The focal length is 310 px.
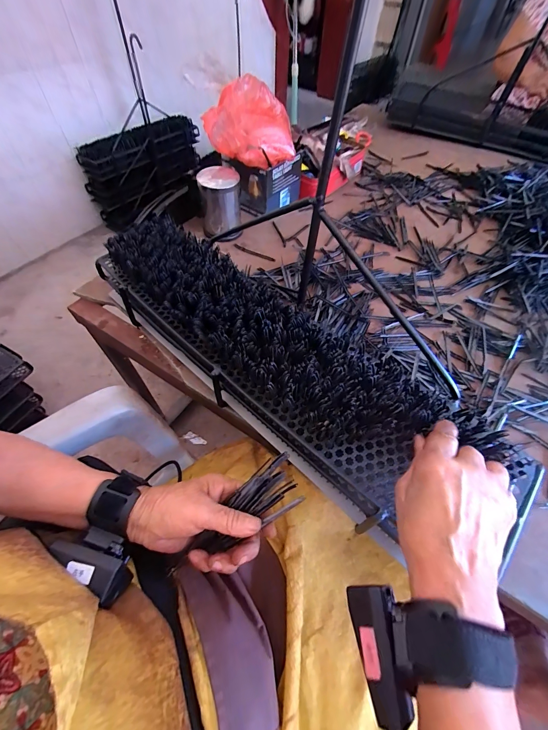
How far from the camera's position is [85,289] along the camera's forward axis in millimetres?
544

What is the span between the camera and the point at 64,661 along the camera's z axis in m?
0.160

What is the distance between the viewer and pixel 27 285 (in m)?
1.316

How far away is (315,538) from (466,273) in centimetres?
57.2

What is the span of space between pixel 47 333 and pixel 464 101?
1536mm

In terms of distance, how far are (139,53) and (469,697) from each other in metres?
1.824

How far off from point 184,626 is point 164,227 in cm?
49.6

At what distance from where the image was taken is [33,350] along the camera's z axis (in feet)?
3.572

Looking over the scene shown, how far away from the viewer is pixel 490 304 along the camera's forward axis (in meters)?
0.571

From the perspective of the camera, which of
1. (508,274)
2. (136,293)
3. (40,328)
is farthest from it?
(40,328)

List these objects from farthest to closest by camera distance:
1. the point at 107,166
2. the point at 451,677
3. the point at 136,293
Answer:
the point at 107,166
the point at 136,293
the point at 451,677

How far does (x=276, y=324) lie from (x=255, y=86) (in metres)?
0.517

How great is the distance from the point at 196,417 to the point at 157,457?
1.869 feet

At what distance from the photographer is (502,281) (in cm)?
59.3

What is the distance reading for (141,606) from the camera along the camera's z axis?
25.3 cm

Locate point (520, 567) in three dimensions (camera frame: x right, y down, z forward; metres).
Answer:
(0.268, 0.220, 0.334)

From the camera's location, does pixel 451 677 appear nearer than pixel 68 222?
Yes

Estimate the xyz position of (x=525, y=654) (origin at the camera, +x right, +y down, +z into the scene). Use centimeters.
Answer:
(52.4, 60.5, 64.1)

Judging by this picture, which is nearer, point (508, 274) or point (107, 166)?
point (508, 274)

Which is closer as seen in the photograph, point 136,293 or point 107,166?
point 136,293

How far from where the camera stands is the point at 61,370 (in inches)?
42.28

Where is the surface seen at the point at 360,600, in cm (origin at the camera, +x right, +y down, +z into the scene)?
(6.1, 16.6, 21.7)

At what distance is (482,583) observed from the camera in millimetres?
179
